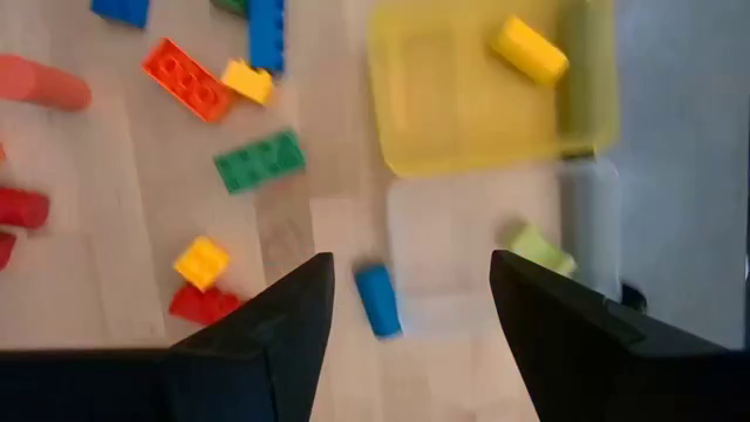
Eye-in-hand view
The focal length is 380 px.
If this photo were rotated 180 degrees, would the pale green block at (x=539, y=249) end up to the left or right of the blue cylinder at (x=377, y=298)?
left
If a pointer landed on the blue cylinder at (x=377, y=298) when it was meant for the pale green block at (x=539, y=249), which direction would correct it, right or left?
right
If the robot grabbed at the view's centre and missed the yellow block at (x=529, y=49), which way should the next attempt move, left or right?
right
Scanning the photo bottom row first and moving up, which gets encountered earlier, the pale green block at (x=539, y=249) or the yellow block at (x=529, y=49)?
the pale green block
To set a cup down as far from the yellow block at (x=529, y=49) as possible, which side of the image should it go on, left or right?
left
